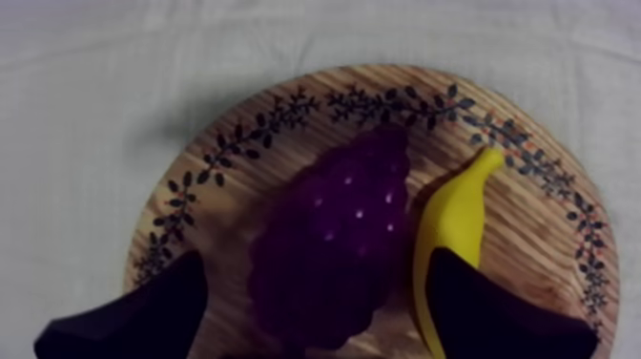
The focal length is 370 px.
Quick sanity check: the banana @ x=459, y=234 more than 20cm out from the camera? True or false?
False
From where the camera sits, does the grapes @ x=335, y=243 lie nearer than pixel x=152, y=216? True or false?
True
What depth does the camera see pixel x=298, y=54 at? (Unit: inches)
Pixel x=298, y=54 sits about 8.0in away.
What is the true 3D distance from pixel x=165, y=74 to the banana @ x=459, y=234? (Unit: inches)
They're about 7.6in apart.
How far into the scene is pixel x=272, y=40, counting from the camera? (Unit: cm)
About 20.6cm from the camera.
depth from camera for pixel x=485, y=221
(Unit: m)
0.179m from the camera.
